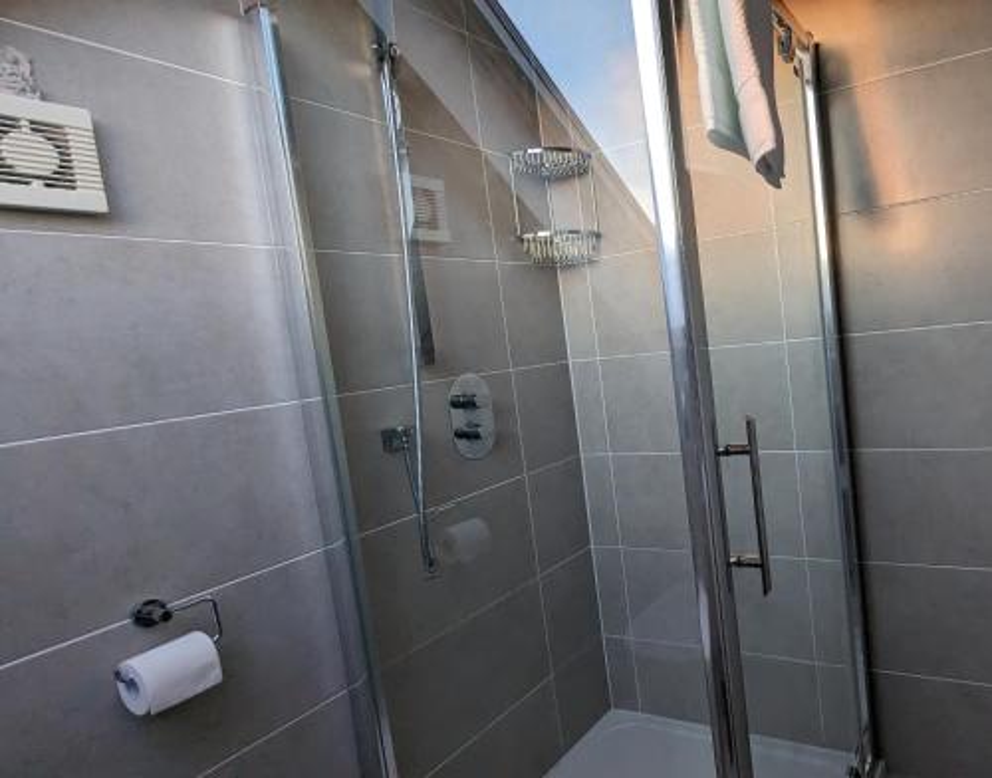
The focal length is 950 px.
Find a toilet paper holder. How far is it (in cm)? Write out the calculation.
Location: (167, 612)
Edges: (131, 612), (219, 616)
Size in pixels = √((219 - 131)² + (616 - 612)²) = 88 px
Real size ≈ 9.8 cm
Depth = focal length · real size / size in pixels = 950 · 9.8 / 88 = 105.8 cm
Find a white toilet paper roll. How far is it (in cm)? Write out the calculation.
Location: (169, 673)
Edges: (122, 695), (217, 653)
Size in pixels = √((217 - 122)² + (695 - 653)²) = 104 px
Real size ≈ 11.3 cm
Depth = focal length · real size / size in pixels = 950 · 11.3 / 104 = 103.2 cm
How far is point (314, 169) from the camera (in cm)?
121.9
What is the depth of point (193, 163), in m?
1.131
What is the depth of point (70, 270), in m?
1.024
